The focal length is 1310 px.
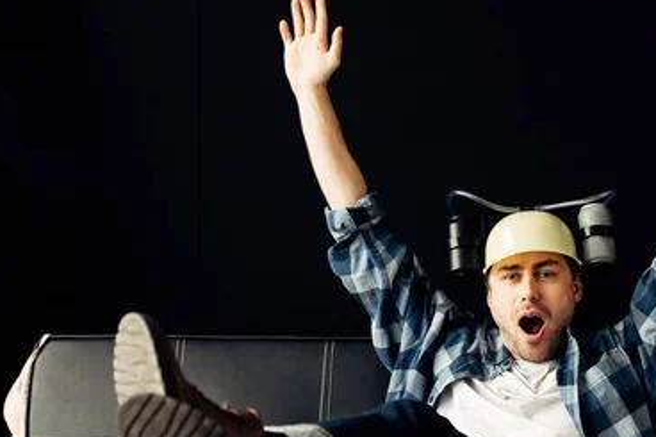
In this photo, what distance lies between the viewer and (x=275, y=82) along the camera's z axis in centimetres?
336

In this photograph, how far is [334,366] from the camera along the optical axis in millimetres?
2785

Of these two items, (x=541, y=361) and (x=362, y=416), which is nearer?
(x=362, y=416)

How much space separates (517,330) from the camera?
9.15ft

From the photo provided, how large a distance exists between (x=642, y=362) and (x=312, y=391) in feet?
2.29

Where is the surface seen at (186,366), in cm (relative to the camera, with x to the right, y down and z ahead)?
(-30, 31, 278)

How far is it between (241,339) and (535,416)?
0.65 m

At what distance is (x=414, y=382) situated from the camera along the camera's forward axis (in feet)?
9.05

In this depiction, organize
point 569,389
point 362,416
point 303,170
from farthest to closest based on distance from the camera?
1. point 303,170
2. point 569,389
3. point 362,416

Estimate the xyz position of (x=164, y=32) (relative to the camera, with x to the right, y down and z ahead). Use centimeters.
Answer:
(-42, -48, 339)

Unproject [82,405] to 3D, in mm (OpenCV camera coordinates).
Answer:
(-510, 389, 2716)

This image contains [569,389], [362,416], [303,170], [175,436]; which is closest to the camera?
[175,436]

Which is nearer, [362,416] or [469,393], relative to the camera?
[362,416]

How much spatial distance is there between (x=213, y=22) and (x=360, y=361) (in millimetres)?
1051

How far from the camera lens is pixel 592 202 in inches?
118

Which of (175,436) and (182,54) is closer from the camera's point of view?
(175,436)

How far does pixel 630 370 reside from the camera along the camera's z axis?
107 inches

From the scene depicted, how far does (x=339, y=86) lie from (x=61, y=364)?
41.5 inches

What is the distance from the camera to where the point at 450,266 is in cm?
320

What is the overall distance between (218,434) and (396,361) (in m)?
1.29

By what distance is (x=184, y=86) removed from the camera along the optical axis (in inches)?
133

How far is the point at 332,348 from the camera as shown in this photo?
9.18ft

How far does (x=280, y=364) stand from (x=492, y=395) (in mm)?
468
